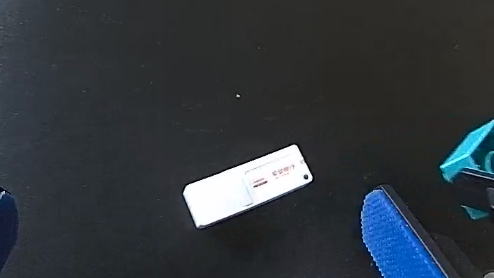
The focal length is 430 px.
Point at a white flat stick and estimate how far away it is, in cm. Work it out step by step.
Position in the image: (248, 184)
Opposite edges: (239, 165), (255, 206)
Apparent size = √((255 − 239)² + (206 − 165)²) = 44 px
Physical size ≈ 2.0 cm
Depth = focal length × physical size / apparent size = 430 × 2.0 / 44 = 19.5 cm
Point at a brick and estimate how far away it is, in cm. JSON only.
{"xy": [482, 155], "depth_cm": 15.3}
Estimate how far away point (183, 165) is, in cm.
19.1
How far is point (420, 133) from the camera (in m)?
0.218
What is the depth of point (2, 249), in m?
0.098
